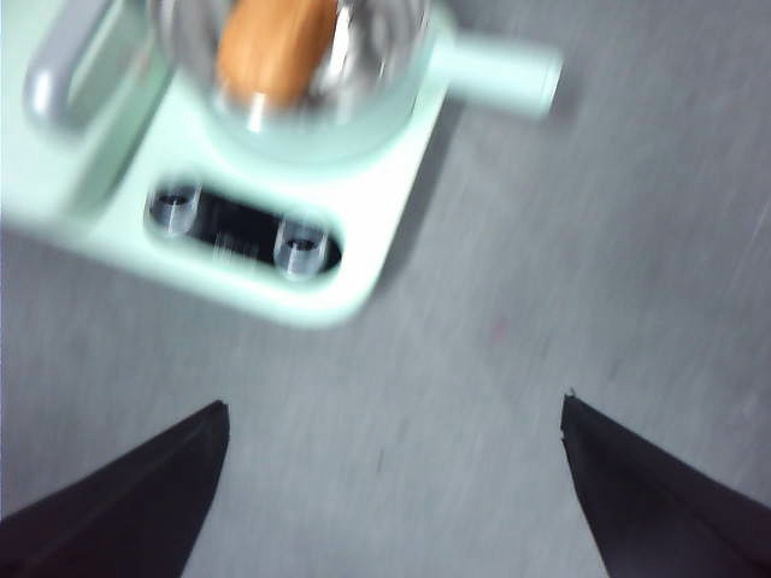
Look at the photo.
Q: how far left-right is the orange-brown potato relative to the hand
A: Should be 0.067 m to the left.
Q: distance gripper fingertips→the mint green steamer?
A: Something like 0.300 m.
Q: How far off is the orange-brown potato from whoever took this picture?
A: That's 0.299 m.
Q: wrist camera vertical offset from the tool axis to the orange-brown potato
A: You need 0.089 m up.
